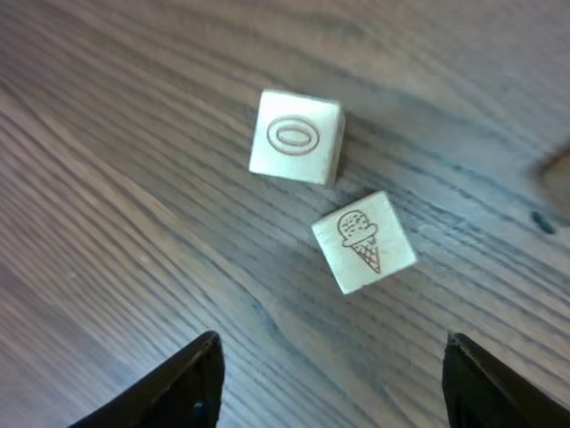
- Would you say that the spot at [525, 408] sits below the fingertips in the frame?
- Yes.
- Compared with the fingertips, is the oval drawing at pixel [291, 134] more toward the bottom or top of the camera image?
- Top.
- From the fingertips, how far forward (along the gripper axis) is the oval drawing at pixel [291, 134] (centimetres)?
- 6.8 cm.
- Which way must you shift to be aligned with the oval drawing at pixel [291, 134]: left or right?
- Left.
